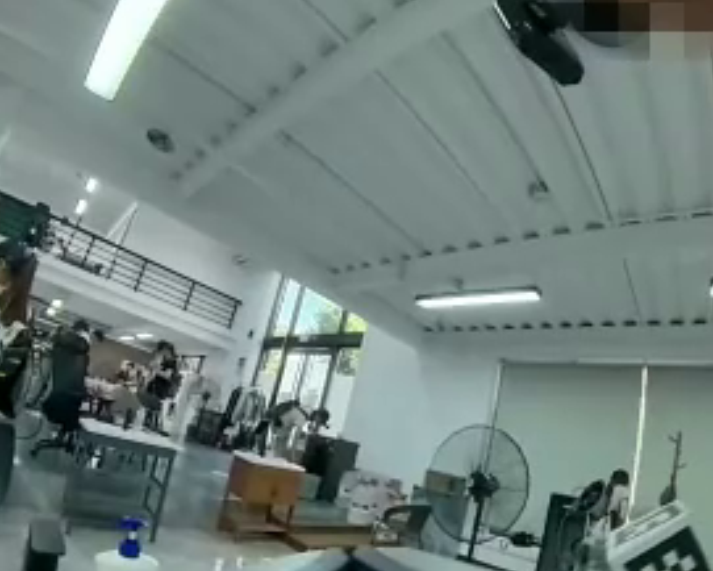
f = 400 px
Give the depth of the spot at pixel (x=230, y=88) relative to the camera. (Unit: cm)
231.6 cm.
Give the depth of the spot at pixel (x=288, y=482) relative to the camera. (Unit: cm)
327.2 cm.
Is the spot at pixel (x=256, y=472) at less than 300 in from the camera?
Yes.
